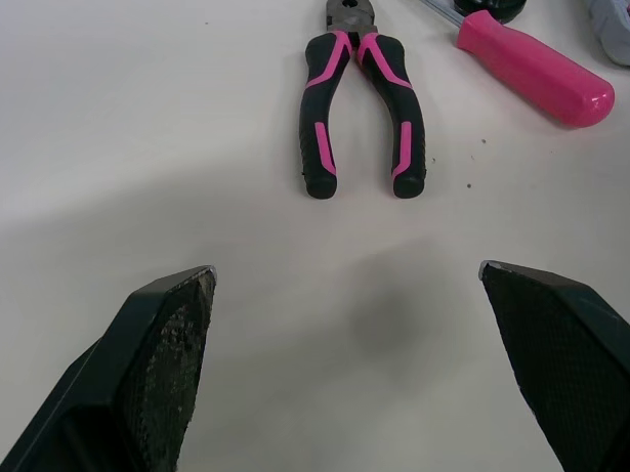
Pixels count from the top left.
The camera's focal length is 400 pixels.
distance camera to the surface at (x=316, y=142): 5.9 inches
distance camera to the surface at (x=612, y=397): 2.3 inches
distance camera to the surface at (x=276, y=152): 6.1 inches
distance camera to the surface at (x=294, y=280): 5.1 inches
distance camera to the surface at (x=394, y=275): 5.2 inches
